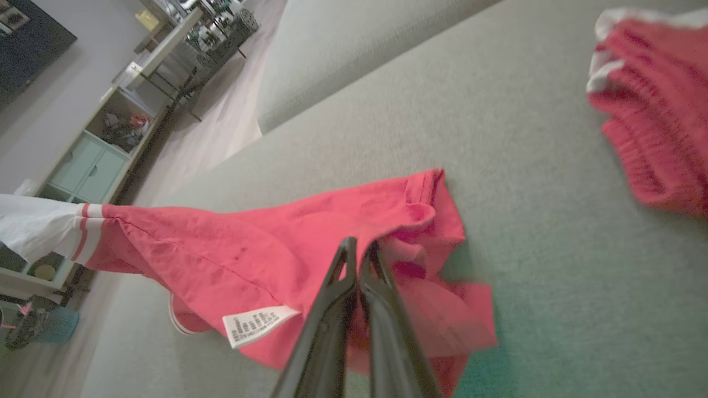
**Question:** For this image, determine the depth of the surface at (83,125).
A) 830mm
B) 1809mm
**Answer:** B) 1809mm

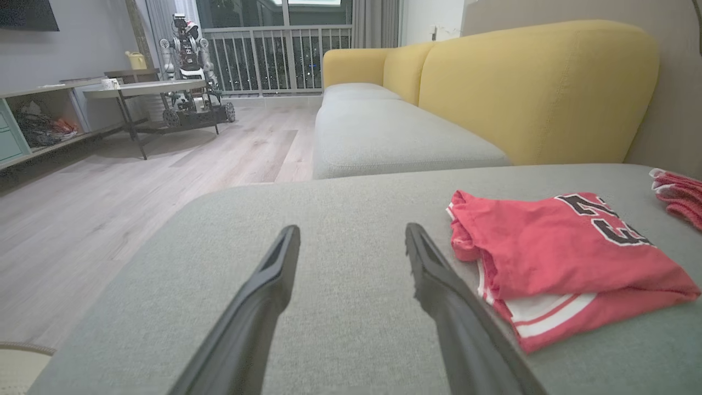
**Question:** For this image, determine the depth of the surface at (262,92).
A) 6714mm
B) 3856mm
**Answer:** B) 3856mm

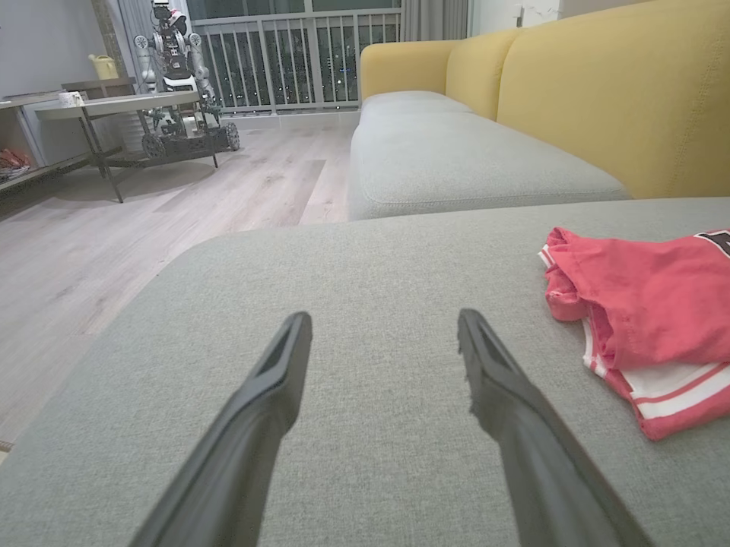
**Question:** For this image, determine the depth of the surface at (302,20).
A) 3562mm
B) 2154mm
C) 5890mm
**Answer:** A) 3562mm

